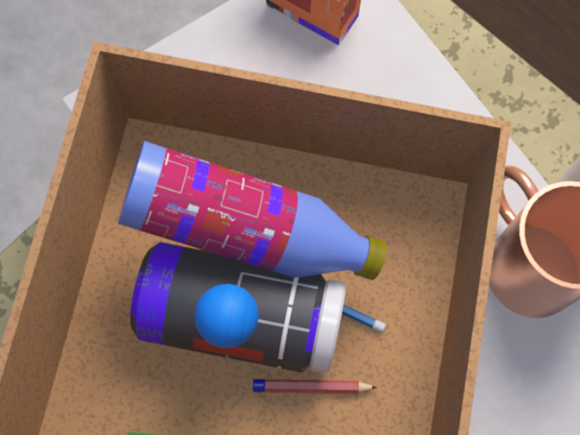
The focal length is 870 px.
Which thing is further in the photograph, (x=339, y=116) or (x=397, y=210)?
(x=397, y=210)

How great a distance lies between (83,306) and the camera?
68.2cm

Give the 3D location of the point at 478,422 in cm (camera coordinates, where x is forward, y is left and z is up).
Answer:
(66.0, -14.4, -15.7)

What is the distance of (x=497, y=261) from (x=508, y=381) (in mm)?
95

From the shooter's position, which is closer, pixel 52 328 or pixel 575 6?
pixel 52 328

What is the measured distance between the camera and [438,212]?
70.6 centimetres

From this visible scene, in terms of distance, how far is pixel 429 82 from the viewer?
2.441ft

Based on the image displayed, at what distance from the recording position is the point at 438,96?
740 millimetres

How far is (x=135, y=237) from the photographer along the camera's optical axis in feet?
2.292

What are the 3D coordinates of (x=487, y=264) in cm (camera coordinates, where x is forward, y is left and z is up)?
(57.3, -13.1, -3.1)

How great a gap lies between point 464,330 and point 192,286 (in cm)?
19.1

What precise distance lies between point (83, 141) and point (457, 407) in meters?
0.317

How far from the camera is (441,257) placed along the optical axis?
27.36 inches

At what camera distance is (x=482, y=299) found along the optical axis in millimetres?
566

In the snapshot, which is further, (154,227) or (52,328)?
(52,328)

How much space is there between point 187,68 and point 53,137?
106.7 cm

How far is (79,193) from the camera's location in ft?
2.090
